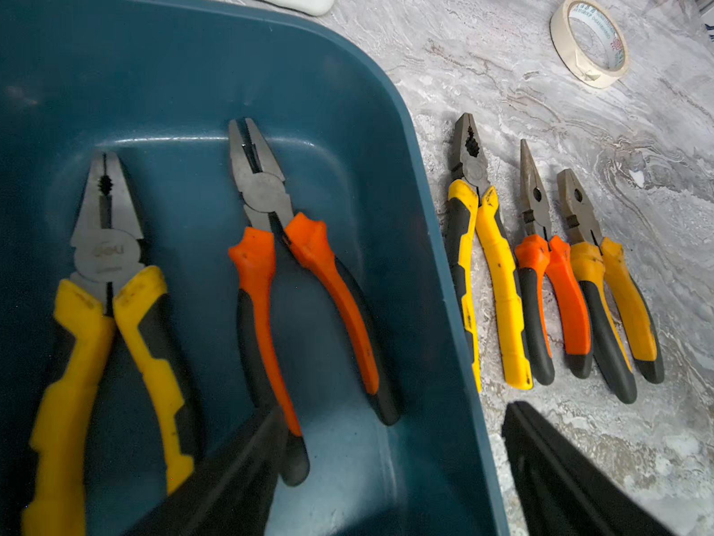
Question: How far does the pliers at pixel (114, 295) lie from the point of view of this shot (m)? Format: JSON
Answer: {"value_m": 0.119}

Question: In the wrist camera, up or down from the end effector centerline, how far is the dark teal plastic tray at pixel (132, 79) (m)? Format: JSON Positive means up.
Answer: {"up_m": 0.092}

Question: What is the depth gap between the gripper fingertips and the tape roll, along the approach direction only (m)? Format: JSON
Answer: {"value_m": 0.276}

